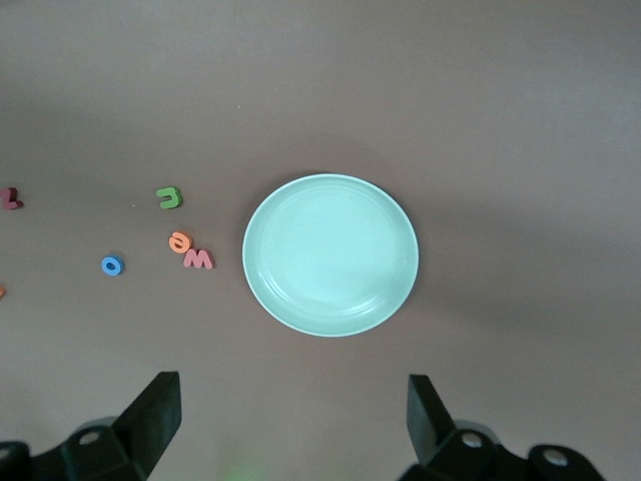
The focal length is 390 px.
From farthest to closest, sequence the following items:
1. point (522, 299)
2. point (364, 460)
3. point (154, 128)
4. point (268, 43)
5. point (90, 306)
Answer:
1. point (364, 460)
2. point (90, 306)
3. point (522, 299)
4. point (154, 128)
5. point (268, 43)

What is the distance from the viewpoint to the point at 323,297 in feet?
1.578

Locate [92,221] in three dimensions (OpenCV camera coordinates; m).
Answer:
(-0.283, -0.025, 0.472)

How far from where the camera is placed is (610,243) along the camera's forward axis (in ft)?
1.430

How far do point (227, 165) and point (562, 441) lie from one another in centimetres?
57.6

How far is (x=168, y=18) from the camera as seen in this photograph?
0.391 metres

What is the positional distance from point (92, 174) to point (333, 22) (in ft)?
1.052

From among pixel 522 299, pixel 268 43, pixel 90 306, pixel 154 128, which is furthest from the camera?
pixel 90 306

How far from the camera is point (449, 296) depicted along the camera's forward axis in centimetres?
47.2

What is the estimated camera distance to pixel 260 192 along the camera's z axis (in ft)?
1.460

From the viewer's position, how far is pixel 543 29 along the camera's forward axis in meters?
0.371

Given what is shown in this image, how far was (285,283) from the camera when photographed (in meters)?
0.476

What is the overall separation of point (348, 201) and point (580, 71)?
0.869 feet

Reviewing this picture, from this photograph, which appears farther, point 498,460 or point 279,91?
point 279,91

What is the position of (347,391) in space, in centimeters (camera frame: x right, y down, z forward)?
(3.3, 20.5, 53.1)

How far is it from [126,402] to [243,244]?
0.335 m

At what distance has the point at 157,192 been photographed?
17.67 inches

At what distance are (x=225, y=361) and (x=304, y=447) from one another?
18.1 cm

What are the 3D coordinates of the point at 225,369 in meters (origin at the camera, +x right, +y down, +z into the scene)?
(-0.134, 0.175, 0.533)

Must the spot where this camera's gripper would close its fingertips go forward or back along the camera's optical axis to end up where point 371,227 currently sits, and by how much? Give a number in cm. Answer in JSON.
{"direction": "forward", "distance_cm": 27.8}

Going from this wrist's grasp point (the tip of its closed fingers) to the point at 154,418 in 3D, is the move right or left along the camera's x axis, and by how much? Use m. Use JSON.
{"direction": "left", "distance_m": 0.045}

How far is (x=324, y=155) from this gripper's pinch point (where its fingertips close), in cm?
30.4

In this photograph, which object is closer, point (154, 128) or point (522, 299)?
point (154, 128)

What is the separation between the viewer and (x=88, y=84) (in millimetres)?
418

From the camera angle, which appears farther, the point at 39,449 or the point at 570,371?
the point at 39,449

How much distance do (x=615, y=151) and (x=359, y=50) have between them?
28.9cm

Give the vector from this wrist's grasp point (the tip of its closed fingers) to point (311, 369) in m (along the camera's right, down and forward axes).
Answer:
(-0.004, 0.112, 0.359)
